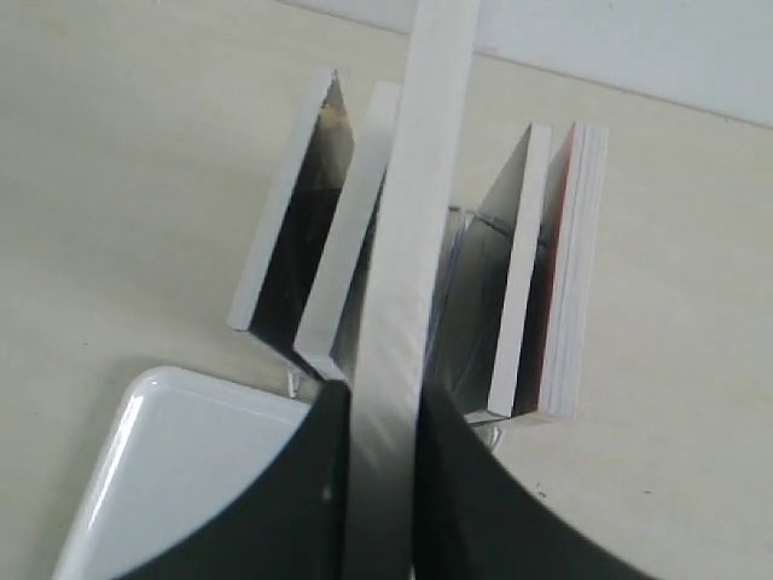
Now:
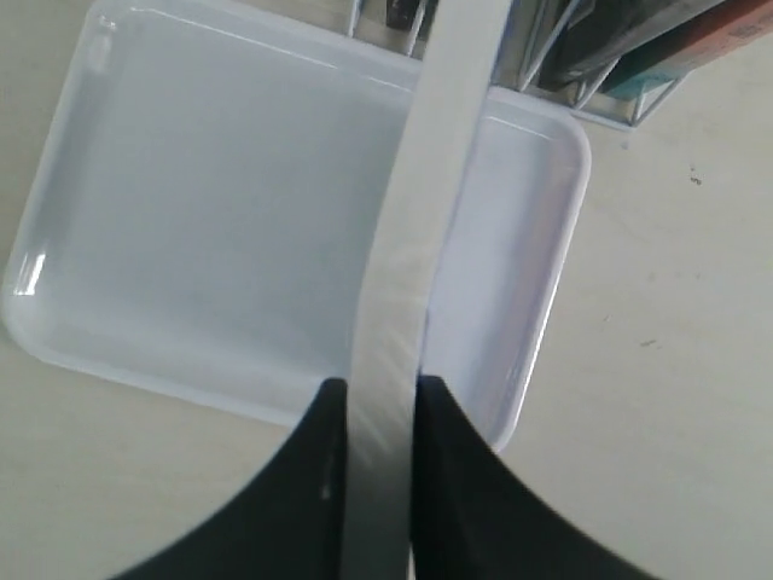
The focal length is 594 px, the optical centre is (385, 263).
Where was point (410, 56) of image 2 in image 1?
hidden
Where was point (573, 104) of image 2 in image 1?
hidden
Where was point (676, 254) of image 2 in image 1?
hidden
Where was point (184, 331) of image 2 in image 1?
out of view
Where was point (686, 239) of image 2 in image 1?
hidden
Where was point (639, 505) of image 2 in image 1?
out of view
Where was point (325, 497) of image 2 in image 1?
on the gripper
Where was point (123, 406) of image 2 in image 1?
out of view
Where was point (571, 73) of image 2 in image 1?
hidden
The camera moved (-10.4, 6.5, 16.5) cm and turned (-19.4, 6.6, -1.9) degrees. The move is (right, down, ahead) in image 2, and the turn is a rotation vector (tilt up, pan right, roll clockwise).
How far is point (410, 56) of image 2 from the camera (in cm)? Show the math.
Same point in image 1: hidden, so can't triangulate
Estimated depth: about 29.8 cm
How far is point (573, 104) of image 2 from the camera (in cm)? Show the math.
Same point in image 1: hidden, so can't triangulate
Estimated depth: about 30.7 cm
